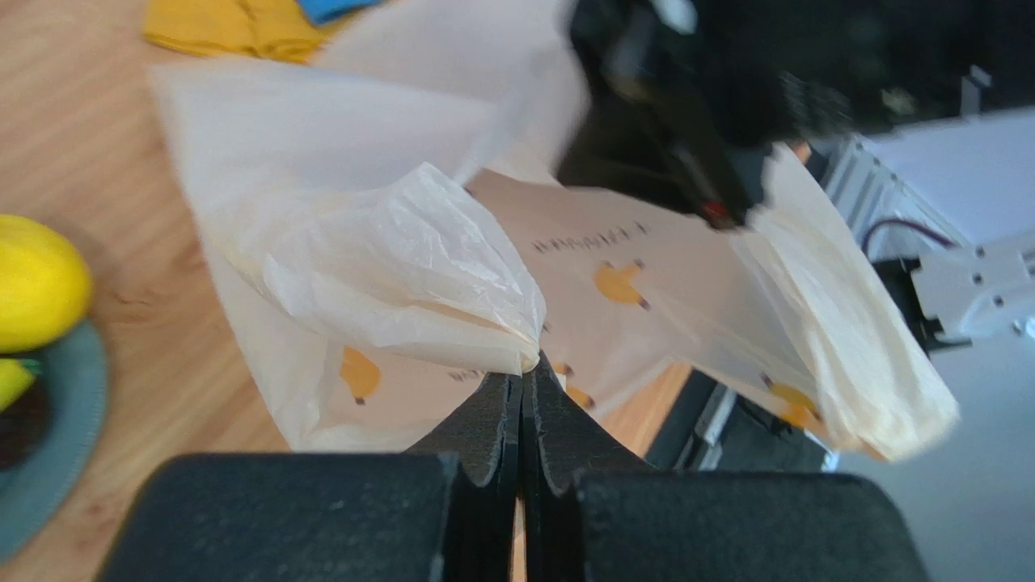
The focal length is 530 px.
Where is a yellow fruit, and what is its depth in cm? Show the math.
Location: (37, 285)
Edges: (46, 226), (46, 344)
Size in the image = 344 - 226 = 118 px
Real size: about 6.5 cm
Depth = focal length * real size / size in the image = 530 * 6.5 / 118 = 29.2 cm
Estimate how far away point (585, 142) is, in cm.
21.1
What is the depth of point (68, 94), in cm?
37.4
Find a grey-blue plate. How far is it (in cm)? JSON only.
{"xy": [66, 425], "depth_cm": 30.0}
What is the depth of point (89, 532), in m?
0.304
